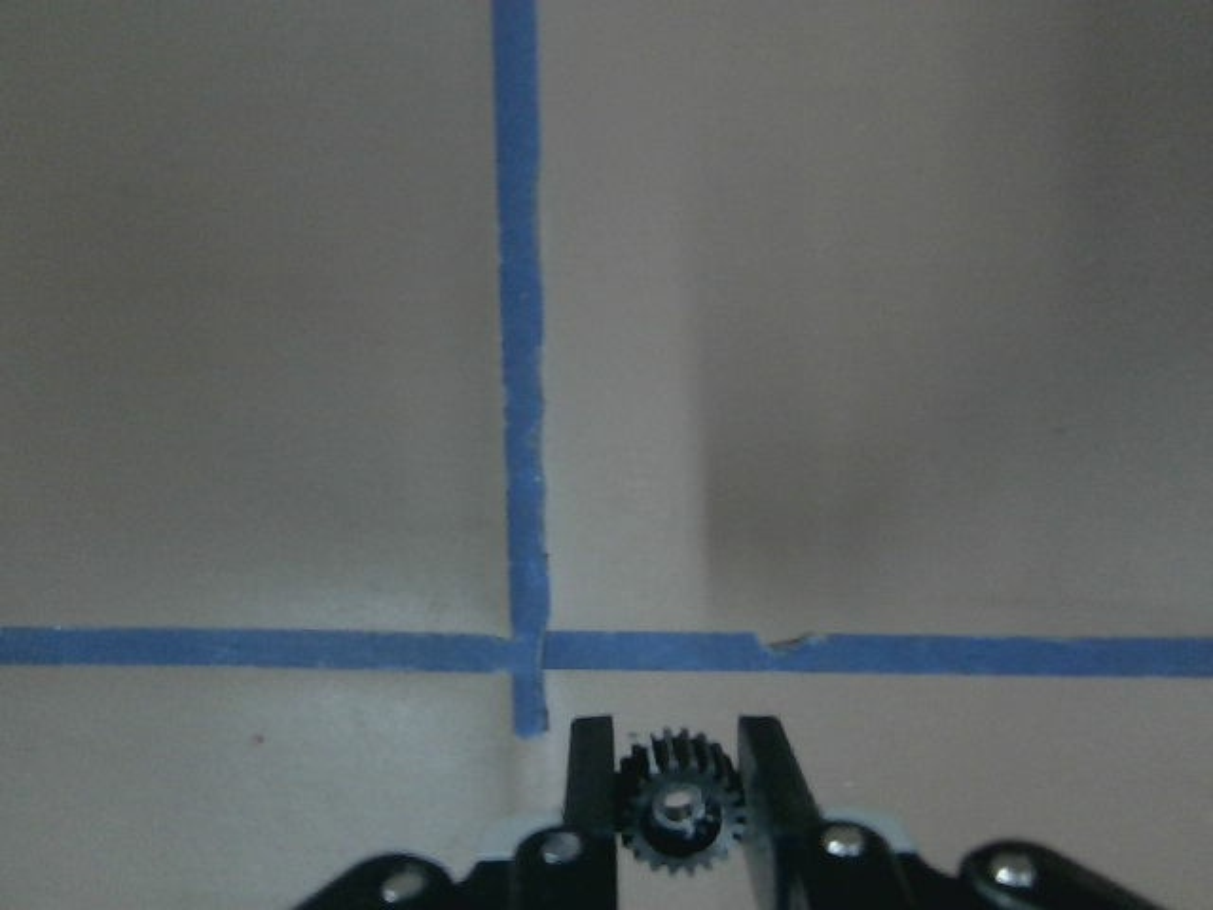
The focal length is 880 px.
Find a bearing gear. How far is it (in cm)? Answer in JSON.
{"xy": [679, 785], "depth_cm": 13.5}
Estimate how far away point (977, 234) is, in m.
0.195
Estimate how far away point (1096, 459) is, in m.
0.201
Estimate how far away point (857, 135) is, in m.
0.193
